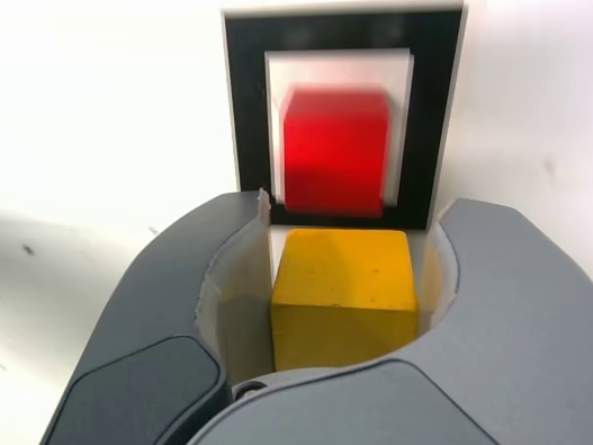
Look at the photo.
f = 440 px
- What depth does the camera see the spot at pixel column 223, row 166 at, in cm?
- 22.1cm.
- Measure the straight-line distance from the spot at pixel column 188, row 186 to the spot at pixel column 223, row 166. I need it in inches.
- 0.9in.
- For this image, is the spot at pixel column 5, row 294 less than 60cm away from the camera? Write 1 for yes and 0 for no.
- 1
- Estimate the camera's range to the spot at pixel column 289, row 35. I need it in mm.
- 187mm.
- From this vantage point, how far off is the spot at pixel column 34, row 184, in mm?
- 238mm.
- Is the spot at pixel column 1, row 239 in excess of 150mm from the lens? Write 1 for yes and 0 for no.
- 1
